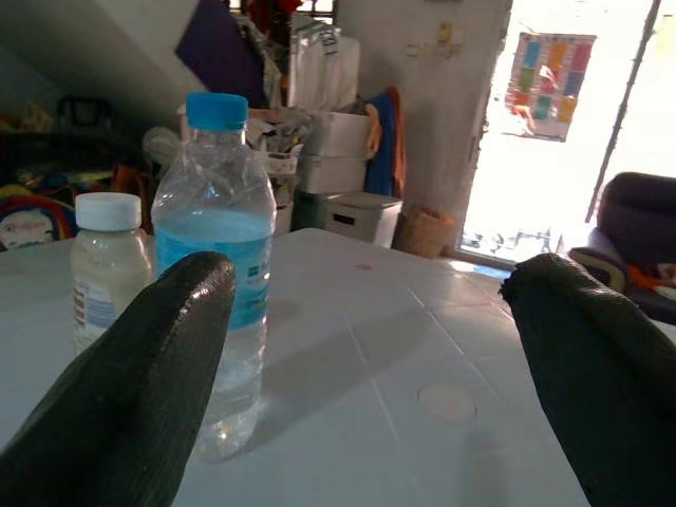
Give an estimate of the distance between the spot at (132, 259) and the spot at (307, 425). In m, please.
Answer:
0.164 meters
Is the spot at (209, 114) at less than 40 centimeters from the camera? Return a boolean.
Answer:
true
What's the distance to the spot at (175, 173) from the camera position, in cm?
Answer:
21.8 centimeters
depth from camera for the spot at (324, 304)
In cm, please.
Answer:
50.8 centimeters
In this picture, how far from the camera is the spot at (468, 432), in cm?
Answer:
31.8 centimeters
